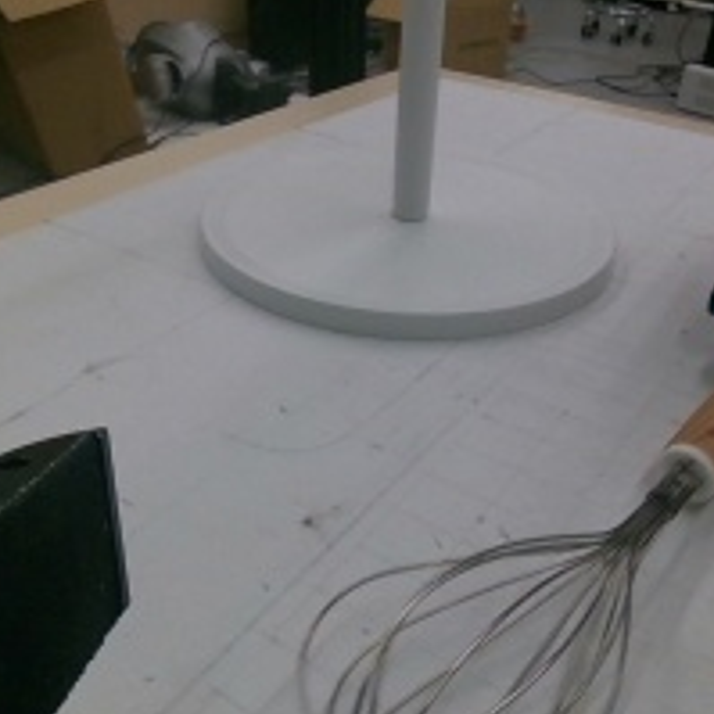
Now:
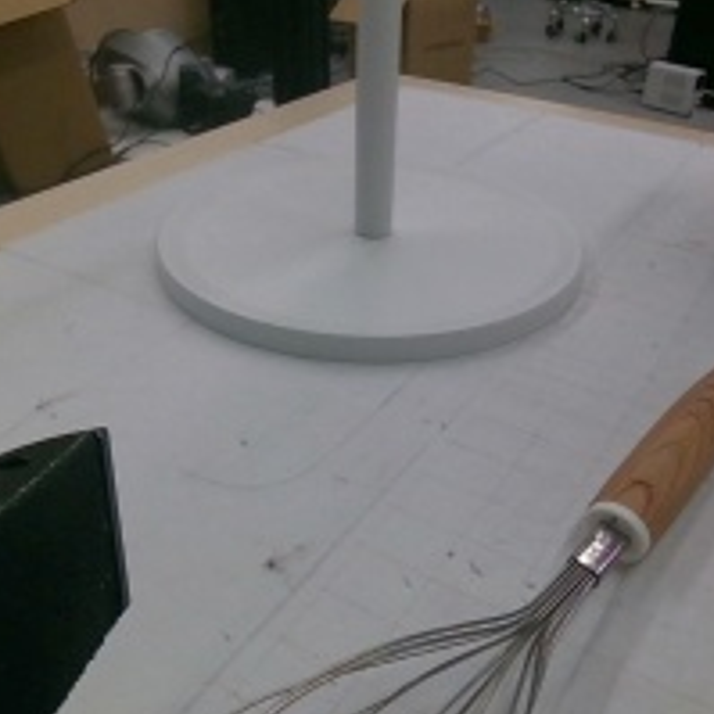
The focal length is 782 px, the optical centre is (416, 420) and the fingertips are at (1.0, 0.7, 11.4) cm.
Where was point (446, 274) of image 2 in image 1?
[482, 258]
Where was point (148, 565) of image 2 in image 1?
[191, 518]
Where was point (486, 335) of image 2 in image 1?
[519, 316]
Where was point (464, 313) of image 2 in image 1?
[498, 295]
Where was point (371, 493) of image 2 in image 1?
[404, 460]
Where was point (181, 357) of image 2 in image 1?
[222, 328]
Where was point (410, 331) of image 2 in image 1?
[446, 310]
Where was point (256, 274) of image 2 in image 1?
[295, 253]
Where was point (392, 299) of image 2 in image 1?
[429, 279]
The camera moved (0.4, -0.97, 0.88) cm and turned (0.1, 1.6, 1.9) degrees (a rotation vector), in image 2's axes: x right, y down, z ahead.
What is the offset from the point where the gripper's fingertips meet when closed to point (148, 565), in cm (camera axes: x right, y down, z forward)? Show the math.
In image 1: (191, 518)
Lens distortion: small
With the camera's turn undone = (191, 518) rotated by (-0.1, -1.6, -1.9) degrees = (171, 528)
Parallax in y = 528 - 565 = -37 px
Pixels from centre = 528 - 420 = 108 px
Depth = (focal length * move down - pixels from centre * move ahead) / parallax = (782 * (-0.97) - 108 * 0.88) / (-37) = (-758.54 - 95.04) / (-37) = -853.58 / (-37) = 23.1 cm
Right of the camera = (x - centre x) * depth / focal length = (148 - 416) * 23.1 / 782 = -7.9 cm
Down from the camera = (y - centre y) * depth / focal length = (565 - 420) * 23.1 / 782 = 4.3 cm
From the fingertips = (right, down, depth) - fingertips = (-7.9, 4.3, 23.1) - (1.0, 0.7, 11.4) = (-8.9, 3.6, 11.7) cm
Is that point where the fingertips would close? no
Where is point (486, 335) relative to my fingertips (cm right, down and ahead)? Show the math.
In image 1: (519, 316)
Lens distortion: small
With the camera's turn undone = (519, 316) rotated by (-0.1, -1.6, -1.9) degrees = (493, 315)
Parallax in y = 315 - 335 = -20 px
Pixels from centre = 315 - 420 = -105 px
Depth = (focal length * move down - pixels from centre * move ahead) / parallax = (782 * (-0.97) - (-105) * 0.88) / (-20) = (-758.54 - (-92.4)) / (-20) = -666.14 / (-20) = 33.3 cm
Right of the camera = (x - centre x) * depth / focal length = (486 - 416) * 33.3 / 782 = 3.0 cm
Down from the camera = (y - centre y) * depth / focal length = (335 - 420) * 33.3 / 782 = -3.6 cm
From the fingertips = (right, down, depth) - fingertips = (3.0, -3.6, 33.3) - (1.0, 0.7, 11.4) = (2.0, -4.3, 21.9) cm
Is that point where the fingertips would close? no
